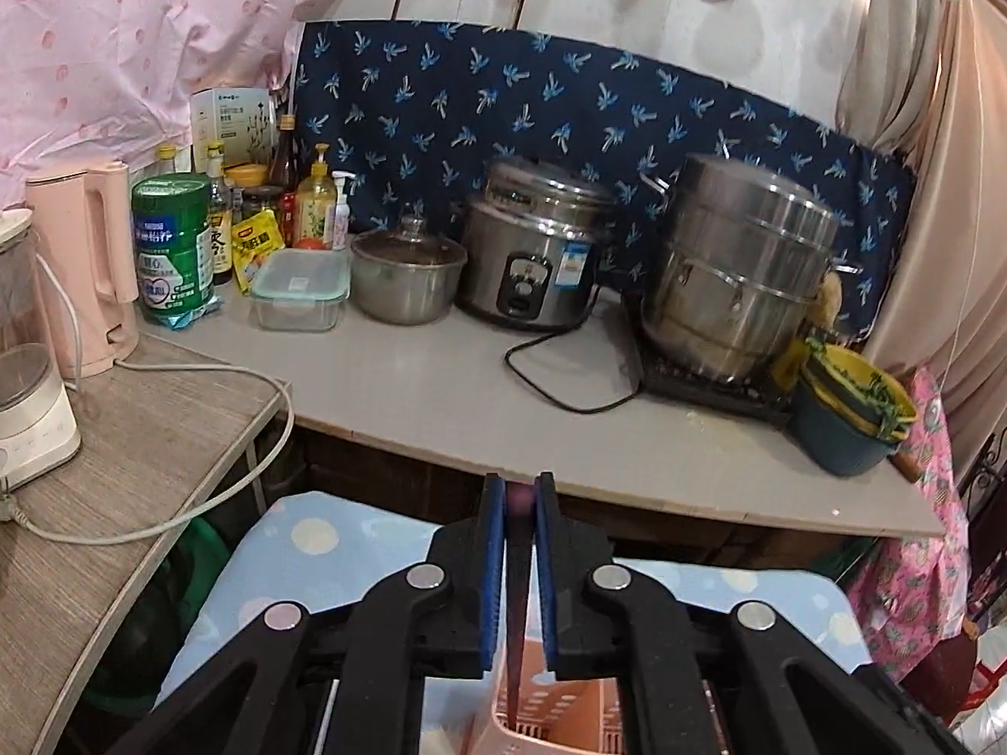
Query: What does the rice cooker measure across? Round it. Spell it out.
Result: Twenty-three centimetres
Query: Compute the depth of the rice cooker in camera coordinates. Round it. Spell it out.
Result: Sixty-nine centimetres
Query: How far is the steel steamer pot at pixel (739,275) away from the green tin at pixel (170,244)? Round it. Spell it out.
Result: Seventy-eight centimetres
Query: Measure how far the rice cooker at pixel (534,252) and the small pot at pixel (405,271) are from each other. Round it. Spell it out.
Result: Twenty centimetres
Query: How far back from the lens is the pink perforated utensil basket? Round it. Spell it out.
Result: Seventeen centimetres
